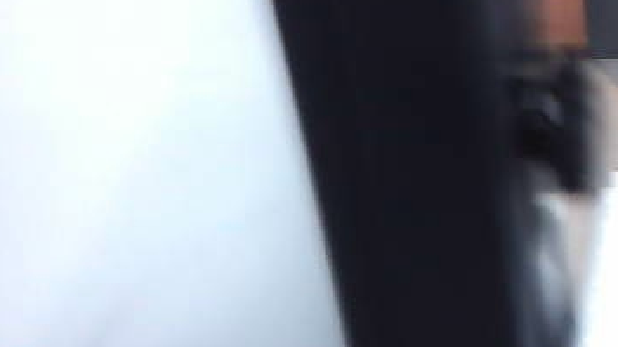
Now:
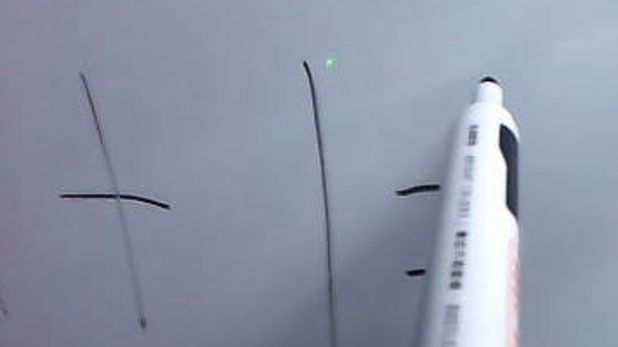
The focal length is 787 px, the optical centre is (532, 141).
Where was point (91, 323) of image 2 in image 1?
out of view
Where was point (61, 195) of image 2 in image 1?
out of view
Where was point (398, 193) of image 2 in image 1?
out of view
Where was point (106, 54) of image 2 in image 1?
out of view
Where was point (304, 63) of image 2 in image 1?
out of view
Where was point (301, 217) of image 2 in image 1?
out of view
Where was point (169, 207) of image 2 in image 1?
out of view
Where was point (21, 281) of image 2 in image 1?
out of view
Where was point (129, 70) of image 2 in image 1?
out of view
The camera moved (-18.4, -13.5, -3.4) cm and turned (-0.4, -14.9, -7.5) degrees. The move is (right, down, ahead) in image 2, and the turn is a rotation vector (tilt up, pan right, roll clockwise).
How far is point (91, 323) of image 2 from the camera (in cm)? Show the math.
In image 1: out of view, so can't triangulate
Estimated depth ≈ 32.4 cm
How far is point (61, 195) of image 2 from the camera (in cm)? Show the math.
In image 1: out of view, so can't triangulate
Estimated depth ≈ 29.8 cm
